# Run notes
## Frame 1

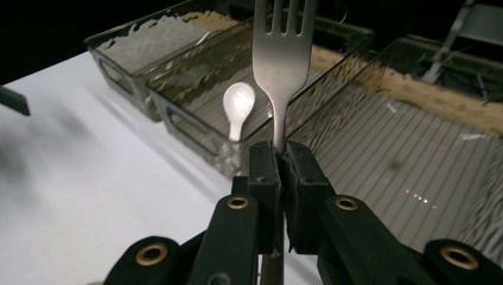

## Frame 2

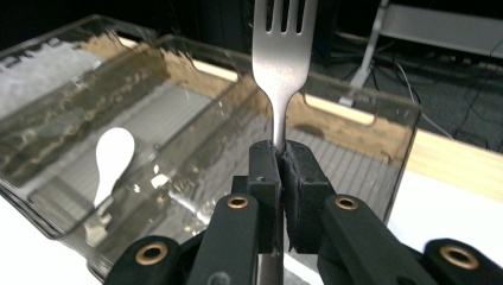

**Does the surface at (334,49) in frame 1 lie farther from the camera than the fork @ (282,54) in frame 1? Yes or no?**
Yes

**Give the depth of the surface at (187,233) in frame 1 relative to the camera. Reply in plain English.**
Around 24.9 cm.

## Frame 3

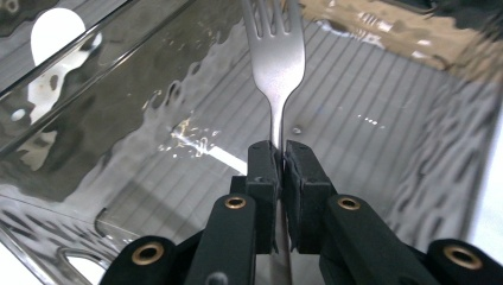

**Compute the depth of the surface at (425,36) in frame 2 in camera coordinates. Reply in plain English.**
Close to 142.7 cm.

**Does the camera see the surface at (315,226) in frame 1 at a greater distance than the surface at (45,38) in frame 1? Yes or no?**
No

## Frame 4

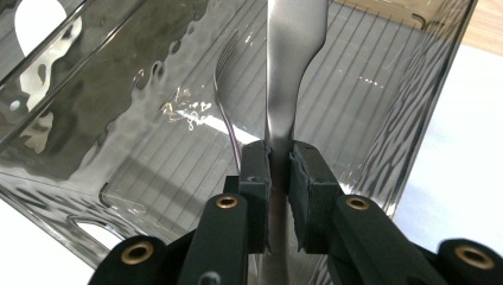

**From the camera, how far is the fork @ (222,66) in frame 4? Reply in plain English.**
Roughly 20.9 cm.

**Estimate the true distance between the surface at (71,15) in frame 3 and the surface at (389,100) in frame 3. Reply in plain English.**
Around 26.4 cm.

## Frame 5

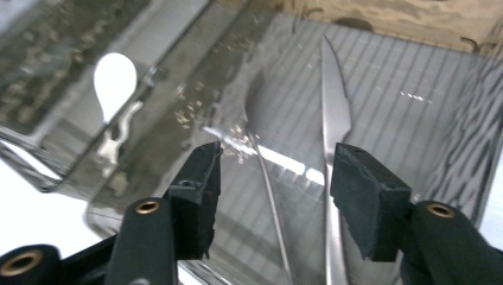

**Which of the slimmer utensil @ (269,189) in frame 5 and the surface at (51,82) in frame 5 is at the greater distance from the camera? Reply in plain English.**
The more distant is the surface at (51,82) in frame 5.

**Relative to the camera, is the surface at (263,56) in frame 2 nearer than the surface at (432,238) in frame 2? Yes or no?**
Yes

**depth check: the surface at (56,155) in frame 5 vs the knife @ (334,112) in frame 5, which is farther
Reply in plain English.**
The farther one is the surface at (56,155) in frame 5.

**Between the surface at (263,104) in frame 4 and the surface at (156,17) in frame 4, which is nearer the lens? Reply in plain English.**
The surface at (156,17) in frame 4 is closest.

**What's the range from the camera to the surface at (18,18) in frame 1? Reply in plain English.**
I'd estimate 48.6 cm.

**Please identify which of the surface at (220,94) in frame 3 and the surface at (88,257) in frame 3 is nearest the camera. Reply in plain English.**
The surface at (88,257) in frame 3 is nearer.

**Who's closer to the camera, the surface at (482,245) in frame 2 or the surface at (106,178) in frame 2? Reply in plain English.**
The surface at (482,245) in frame 2 sits closer.

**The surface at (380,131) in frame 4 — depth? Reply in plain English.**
About 17.8 cm.

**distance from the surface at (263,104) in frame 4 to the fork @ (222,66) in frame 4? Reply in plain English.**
4.9 cm

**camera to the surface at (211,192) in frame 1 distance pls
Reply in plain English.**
Close to 27.7 cm.

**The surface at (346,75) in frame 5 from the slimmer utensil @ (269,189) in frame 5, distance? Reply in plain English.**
Around 11.8 cm.

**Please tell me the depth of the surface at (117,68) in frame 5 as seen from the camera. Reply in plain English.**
That's 25.1 cm.

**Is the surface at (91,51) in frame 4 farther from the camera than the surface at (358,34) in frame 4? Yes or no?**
No

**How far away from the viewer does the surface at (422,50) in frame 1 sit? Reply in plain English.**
It's roughly 31.0 cm from the lens.

